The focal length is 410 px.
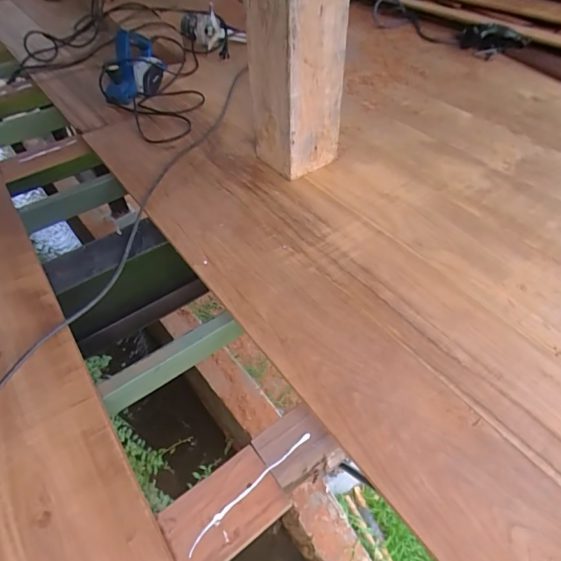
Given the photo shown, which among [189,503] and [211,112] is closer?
[189,503]

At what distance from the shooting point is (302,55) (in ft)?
2.282

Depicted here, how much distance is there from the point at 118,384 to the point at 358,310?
1.264ft

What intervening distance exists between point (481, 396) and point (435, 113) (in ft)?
2.565

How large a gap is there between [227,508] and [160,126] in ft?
3.004

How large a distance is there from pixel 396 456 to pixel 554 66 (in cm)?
116.1

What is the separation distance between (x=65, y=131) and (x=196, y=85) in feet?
1.243

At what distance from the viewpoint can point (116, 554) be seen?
1.471ft

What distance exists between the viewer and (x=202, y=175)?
90.2cm

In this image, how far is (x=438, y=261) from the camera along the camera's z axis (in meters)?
0.707

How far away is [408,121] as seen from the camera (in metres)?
1.046

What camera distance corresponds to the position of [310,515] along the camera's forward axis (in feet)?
8.461

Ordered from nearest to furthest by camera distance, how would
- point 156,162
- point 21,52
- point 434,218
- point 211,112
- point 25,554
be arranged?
point 25,554, point 434,218, point 156,162, point 211,112, point 21,52

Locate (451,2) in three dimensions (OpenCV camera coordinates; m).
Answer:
(0.587, -0.957, 1.398)

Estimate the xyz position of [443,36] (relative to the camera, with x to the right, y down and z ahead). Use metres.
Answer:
(0.522, -0.783, 1.301)

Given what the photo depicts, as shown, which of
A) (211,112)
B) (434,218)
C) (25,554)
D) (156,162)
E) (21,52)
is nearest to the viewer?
(25,554)

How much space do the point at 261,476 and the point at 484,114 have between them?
102.6cm

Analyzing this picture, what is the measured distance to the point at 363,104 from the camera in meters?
1.094

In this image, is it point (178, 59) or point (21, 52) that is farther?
point (21, 52)

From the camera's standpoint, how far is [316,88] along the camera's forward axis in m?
0.758

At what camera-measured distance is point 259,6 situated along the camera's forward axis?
670 millimetres

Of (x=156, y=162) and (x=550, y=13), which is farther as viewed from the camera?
(x=550, y=13)

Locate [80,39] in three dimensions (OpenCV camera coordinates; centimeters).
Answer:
(-69.4, -83.3, 140.6)
